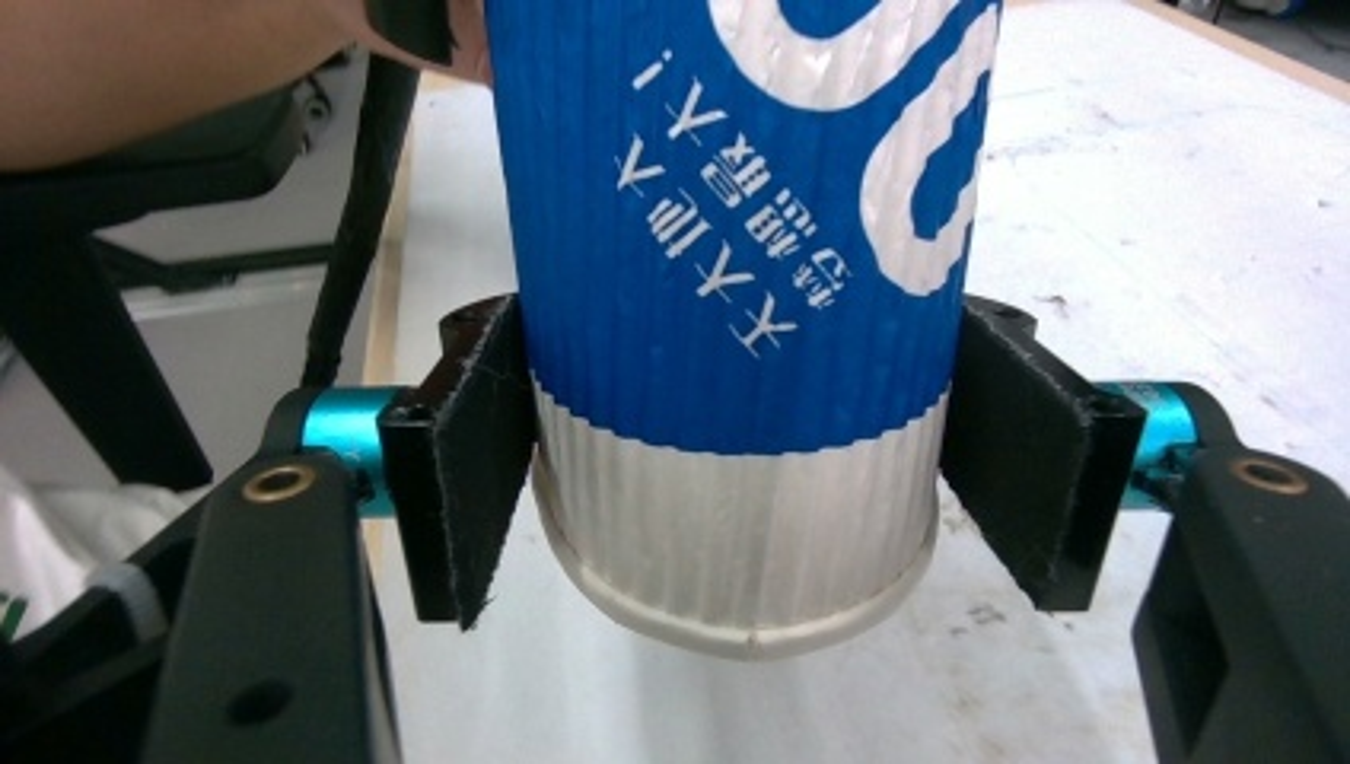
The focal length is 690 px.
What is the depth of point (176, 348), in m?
1.303
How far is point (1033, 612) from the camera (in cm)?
18.4
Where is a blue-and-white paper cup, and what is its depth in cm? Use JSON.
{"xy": [743, 135], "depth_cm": 7.0}
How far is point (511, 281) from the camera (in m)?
0.299
